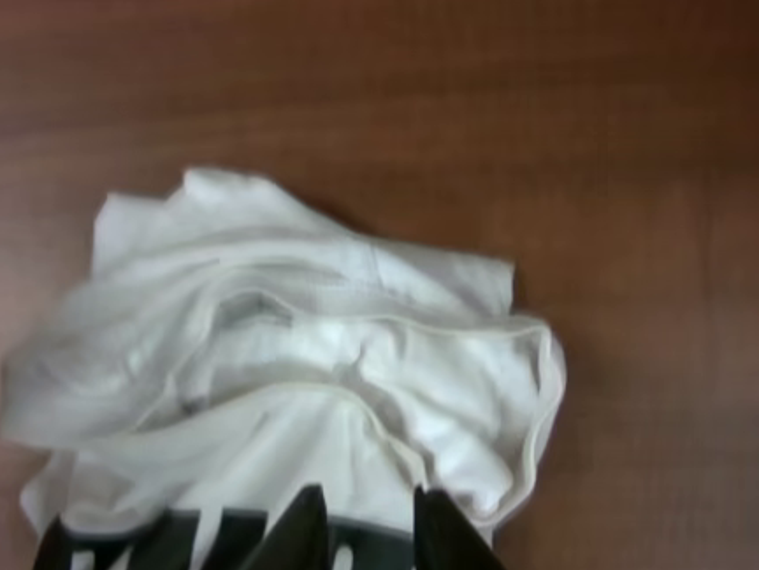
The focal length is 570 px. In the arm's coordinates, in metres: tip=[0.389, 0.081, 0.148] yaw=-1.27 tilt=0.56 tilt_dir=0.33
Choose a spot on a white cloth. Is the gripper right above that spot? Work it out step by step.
White cloth: at (276, 354)
Where the gripper would land: (388, 441)
Gap right in the image: about -0.041 m
Gap up in the image: about 0.030 m
Image right, in the arm's axes = (cos(yaw), sin(yaw)) = (cos(-1.27), sin(-1.27)) = (0.296, -0.955)
Image up, in the arm's axes = (-sin(yaw), cos(yaw)) = (0.955, 0.296)
Move = gap right * image right + gap up * image up = -0.041 * (0.296, -0.955) + 0.030 * (0.955, 0.296) = (0.017, 0.048) m
Goal = tip + move = (0.389, 0.081) + (0.017, 0.048) = (0.406, 0.129) m
Length of the move = sqrt(0.017^2 + 0.048^2) = 0.051 m
Lined up (within 0.02 m)? 0.051 >= 0.02, so no
